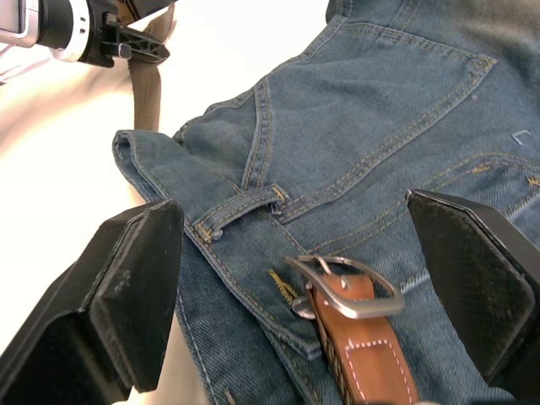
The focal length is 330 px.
Range to the spot at pixel 445,379?
=> Depth: 12.3 cm.
Is the spot at pixel 461,148 less than 30 cm out from the lens? Yes or no?
=> Yes
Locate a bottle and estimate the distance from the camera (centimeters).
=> I can't spot any bottle.
